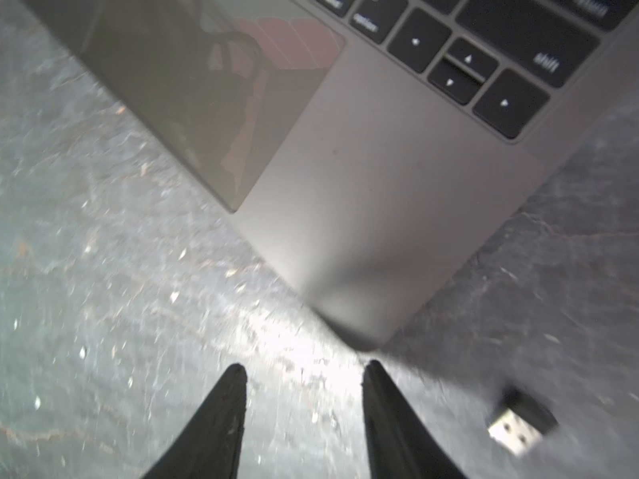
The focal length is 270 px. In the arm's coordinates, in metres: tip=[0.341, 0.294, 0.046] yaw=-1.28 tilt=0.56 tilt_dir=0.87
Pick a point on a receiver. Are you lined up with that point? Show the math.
Receiver: at (522, 423)
Spot straight below the gripper: (328, 346)
Offset right in the picture ~ 0.076 m
Offset up in the picture ~ -0.017 m
Picture right, in the arm's axes = (cos(yaw), sin(yaw)) = (cos(-1.28), sin(-1.28)) = (0.287, -0.958)
Picture up, in the arm's axes = (-sin(yaw), cos(yaw)) = (0.958, 0.287)
Move = offset right * picture right + offset up * picture up = 0.076 * (0.287, -0.958) + (-0.017) * (0.958, 0.287) = (0.006, -0.078) m
Target = tip + move = (0.341, 0.294) + (0.006, -0.078) = (0.347, 0.216) m
Distance to move = sqrt(0.006**2 + (-0.078)**2) = 0.078 m
Lined up (within 0.02 m)? 0.078 >= 0.02, so no
